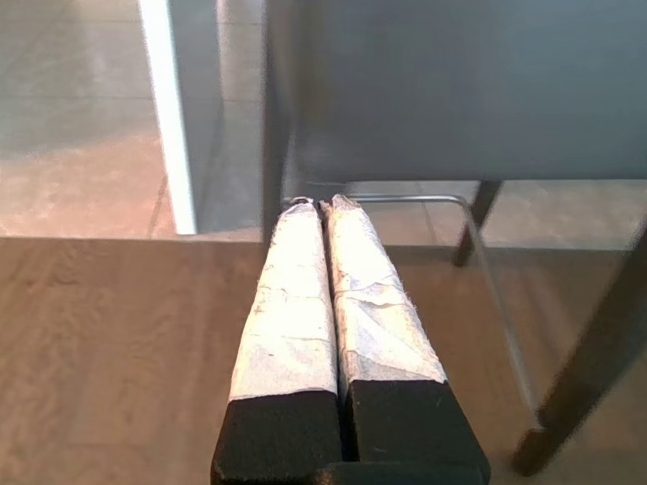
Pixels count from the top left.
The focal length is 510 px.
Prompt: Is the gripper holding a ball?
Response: No, there is no ball in the gripper.

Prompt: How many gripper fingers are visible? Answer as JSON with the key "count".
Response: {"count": 2}

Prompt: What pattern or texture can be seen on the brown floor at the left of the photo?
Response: It has a wood-grain pattern.

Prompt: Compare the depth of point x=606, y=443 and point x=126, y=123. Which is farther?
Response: I'd go with point x=126, y=123.

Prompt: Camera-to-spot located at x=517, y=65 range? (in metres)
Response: The spot located at x=517, y=65 sits about 0.318 m away.

